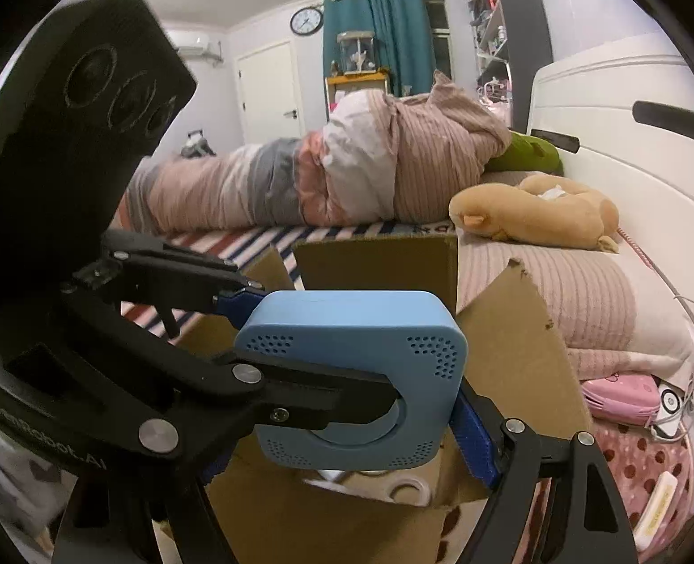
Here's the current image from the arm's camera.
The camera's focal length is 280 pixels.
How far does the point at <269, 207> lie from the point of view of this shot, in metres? 0.697 m
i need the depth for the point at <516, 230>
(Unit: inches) 14.5 in
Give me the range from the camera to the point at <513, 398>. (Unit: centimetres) 10.6 cm
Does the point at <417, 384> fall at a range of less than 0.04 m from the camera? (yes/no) No
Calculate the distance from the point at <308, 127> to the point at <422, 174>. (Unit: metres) 2.894 m
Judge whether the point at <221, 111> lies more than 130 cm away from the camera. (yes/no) Yes
